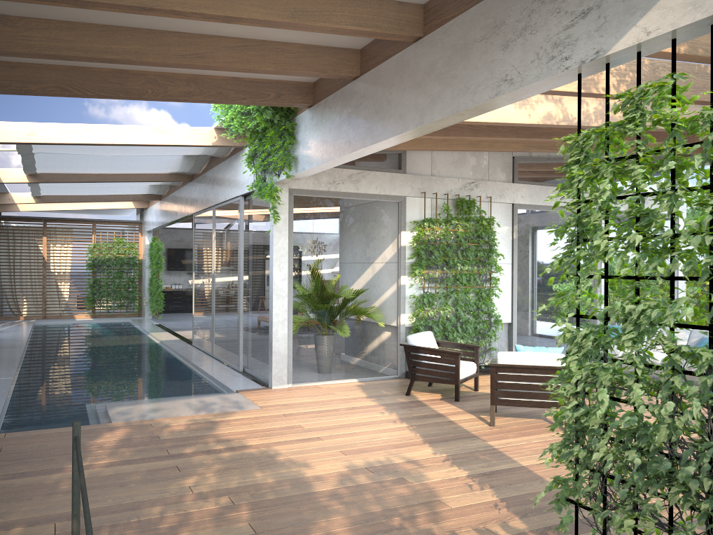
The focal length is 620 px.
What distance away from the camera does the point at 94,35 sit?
16.0 ft

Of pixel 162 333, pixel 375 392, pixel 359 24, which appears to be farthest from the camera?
pixel 162 333

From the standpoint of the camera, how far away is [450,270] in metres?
9.25

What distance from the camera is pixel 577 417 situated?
3453 millimetres

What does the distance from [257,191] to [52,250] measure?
1394 cm

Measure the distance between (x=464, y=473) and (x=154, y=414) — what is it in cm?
357

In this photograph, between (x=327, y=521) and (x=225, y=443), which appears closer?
(x=327, y=521)

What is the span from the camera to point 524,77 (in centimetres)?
381

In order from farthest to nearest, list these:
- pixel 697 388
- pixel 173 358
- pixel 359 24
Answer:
pixel 173 358
pixel 359 24
pixel 697 388

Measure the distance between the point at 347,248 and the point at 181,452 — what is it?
13.4 feet

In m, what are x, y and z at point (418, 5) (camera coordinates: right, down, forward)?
(0.48, -2.05, 4.88)

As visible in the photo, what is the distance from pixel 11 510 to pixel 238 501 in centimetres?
145

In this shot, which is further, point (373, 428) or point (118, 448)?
point (373, 428)

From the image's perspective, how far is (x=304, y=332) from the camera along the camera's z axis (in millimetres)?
8415

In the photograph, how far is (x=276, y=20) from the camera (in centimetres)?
437

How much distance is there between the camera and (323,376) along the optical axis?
8538mm

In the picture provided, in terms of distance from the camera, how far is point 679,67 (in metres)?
6.34

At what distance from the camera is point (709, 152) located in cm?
278

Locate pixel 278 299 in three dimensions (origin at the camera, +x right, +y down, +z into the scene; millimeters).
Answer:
(-1027, 421, 8198)

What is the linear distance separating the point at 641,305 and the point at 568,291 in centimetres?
53

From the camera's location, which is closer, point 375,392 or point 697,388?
point 697,388

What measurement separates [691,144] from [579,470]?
6.02ft

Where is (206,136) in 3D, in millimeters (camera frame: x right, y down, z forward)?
(-2188, -1917, 9068)
